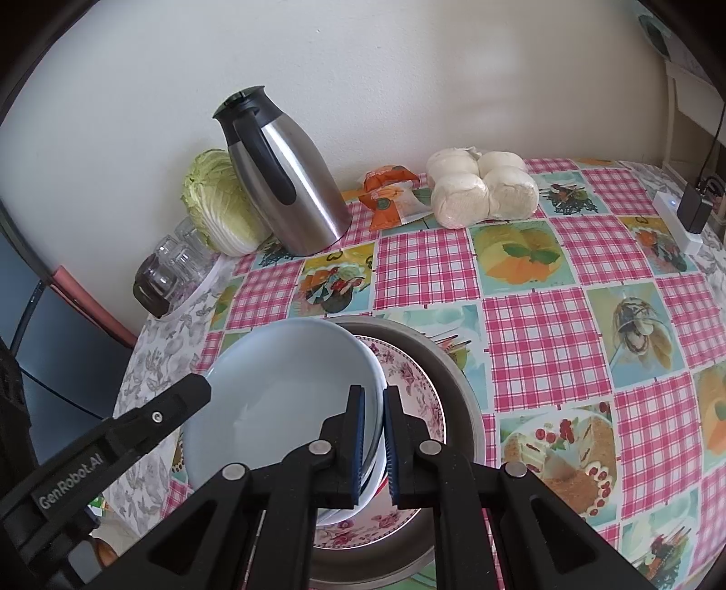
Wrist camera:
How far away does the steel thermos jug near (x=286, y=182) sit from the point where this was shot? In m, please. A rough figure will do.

0.29 m

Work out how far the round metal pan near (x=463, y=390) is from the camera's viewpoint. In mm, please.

187 mm

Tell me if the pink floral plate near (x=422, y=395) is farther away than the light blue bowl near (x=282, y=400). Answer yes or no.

yes

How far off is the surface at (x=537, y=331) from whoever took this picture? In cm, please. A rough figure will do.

24 cm

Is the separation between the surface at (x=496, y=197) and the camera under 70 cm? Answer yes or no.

yes

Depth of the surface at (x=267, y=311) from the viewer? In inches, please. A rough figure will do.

15 in

